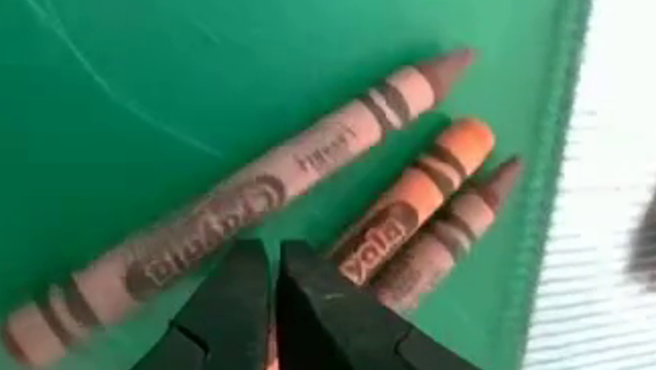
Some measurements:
Check: the spot at (457, 322) nearer than 20 cm to camera? Format: JSON
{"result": true}

Estimate, in the real 3D scene, the distance from the spot at (533, 179) to the spot at (533, 147). Answer in centimeters. Format: JSON
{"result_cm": 0.7}

From the camera, how far is the spot at (96, 181) in centimeters? Format: JSON
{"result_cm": 9.7}

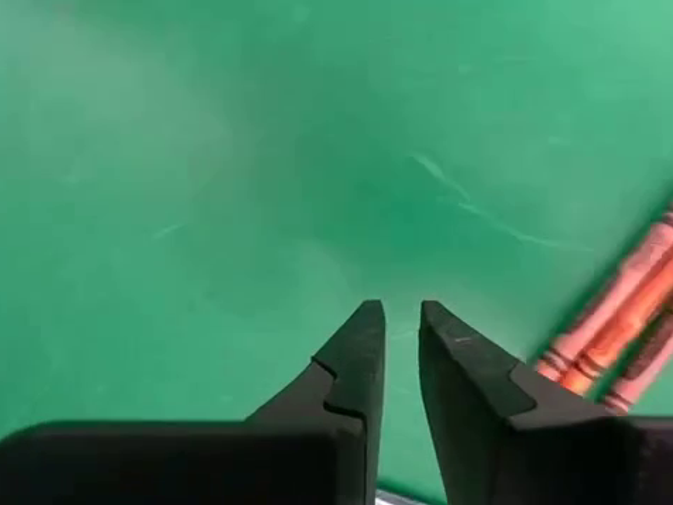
Check: the spot at (384, 38) nearer than 20 cm to camera? Format: JSON
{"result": true}

Estimate, in the real 3D scene, the distance from the spot at (381, 119) to the spot at (515, 99). Answer in centimeters. Format: JSON
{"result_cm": 4.4}

From the camera, how far is the spot at (515, 99) in centimeters? Format: JSON
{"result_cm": 14.6}

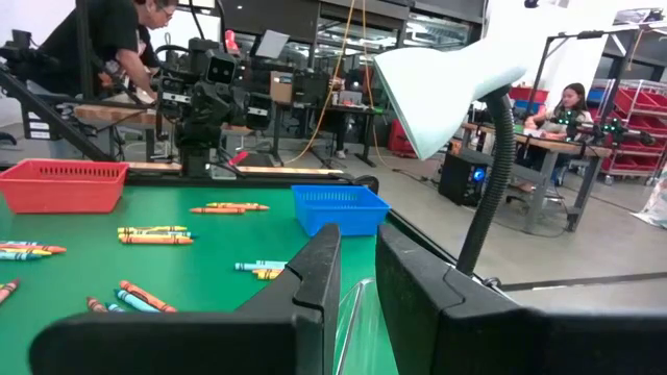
Check: the spot at (49, 95) nearer than 80 cm to camera? Format: JSON
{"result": false}

Estimate, in the real 3D scene, the distance from the spot at (53, 165) to the spot at (270, 206). Answer in centimeters. Format: JSON
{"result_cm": 37.5}

From the camera, how far is the spot at (612, 214) in centimeters? Format: JSON
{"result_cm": 405.3}

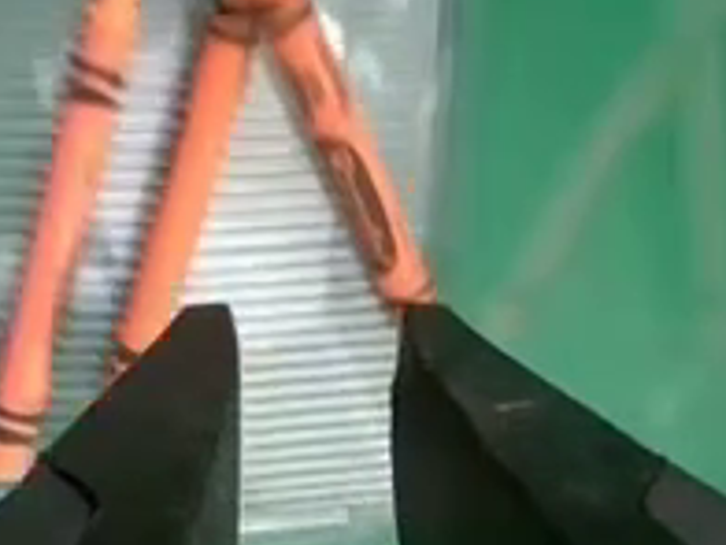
Check: the spot at (431, 253) nearer than 50 cm to camera? Format: JSON
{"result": true}

Estimate, in the real 3D scene, the distance from the spot at (127, 46) to the spot at (50, 161). Answer in centimeters. Format: JSON
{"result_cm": 2.4}

From the camera, how far is the spot at (57, 457) in centimeters? Format: JSON
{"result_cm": 7.5}

